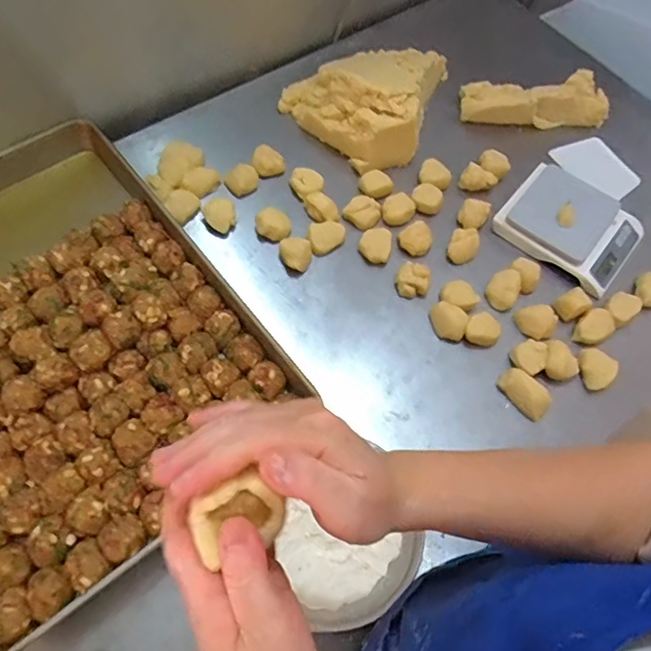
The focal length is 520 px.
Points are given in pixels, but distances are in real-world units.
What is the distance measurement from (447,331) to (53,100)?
65.2cm

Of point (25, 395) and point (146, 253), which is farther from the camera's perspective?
point (146, 253)

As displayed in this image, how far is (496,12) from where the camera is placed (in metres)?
0.989

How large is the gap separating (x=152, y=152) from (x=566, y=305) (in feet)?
2.211

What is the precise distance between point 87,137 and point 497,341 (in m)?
0.676

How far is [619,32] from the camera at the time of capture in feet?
3.355

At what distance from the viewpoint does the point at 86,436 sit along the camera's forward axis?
0.572 meters

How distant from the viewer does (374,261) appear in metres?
0.732

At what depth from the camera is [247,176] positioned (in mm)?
769

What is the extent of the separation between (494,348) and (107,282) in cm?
50.5

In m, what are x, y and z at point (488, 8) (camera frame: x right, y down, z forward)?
(0.309, -0.603, 0.985)

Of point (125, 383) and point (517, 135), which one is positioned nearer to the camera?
point (125, 383)

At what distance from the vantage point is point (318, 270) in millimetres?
733

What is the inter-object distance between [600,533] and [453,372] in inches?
14.12

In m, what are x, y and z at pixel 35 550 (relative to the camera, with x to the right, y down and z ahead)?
(-0.287, 0.222, 0.511)

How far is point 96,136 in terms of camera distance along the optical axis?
79.2cm

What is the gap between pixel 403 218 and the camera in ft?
2.512

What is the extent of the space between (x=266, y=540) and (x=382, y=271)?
1.735 ft

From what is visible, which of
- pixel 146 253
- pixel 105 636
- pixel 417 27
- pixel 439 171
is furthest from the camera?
pixel 417 27

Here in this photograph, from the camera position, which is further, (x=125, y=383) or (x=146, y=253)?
(x=146, y=253)

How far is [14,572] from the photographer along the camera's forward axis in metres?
0.504

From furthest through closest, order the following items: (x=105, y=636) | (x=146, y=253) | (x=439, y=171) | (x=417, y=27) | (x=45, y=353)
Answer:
(x=417, y=27) → (x=439, y=171) → (x=146, y=253) → (x=45, y=353) → (x=105, y=636)

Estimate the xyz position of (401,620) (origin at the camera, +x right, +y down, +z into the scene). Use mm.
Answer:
(59, 229, 401)
